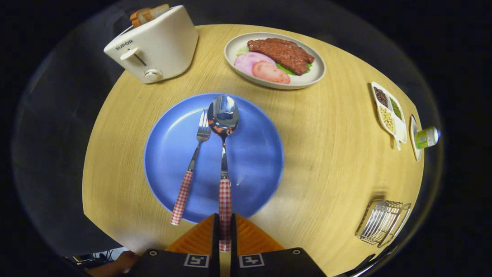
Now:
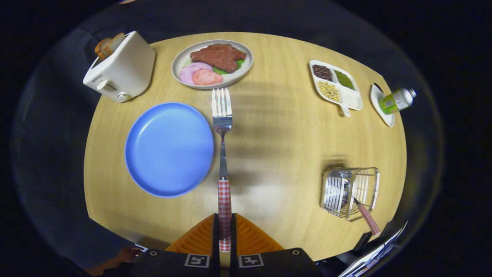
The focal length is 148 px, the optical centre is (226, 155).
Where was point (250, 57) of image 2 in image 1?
[320, 63]
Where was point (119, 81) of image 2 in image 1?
[152, 54]
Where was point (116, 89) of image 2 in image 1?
[145, 64]
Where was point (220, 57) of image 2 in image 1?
[288, 53]
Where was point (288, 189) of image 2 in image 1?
[336, 221]
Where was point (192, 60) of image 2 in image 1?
[250, 49]
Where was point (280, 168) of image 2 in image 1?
[337, 198]
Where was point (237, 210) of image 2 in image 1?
[280, 241]
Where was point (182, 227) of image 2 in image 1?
hidden
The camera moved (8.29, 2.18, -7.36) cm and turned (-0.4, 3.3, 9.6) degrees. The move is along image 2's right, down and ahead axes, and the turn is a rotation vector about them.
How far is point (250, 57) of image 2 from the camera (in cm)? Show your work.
Match in image 1: (320, 63)
Lens distortion: too large to triangulate
Depth by eye ≈ 28.5 cm
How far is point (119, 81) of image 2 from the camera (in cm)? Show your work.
Match in image 1: (152, 54)
Lens distortion: too large to triangulate
Depth by eye ≈ 23.6 cm
